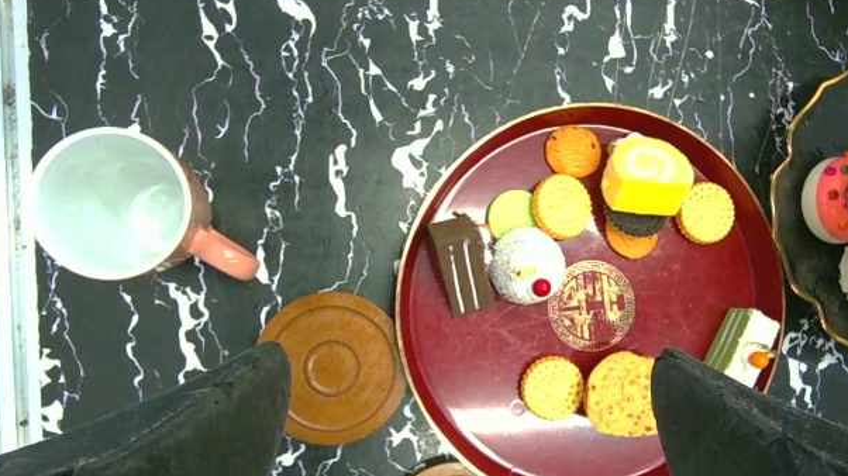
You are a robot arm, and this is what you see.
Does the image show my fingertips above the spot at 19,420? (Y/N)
Y
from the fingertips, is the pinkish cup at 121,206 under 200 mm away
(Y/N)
N
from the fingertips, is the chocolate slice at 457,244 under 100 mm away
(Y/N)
N
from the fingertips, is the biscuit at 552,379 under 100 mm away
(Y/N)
N
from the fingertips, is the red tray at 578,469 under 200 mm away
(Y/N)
N
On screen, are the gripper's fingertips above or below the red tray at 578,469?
above
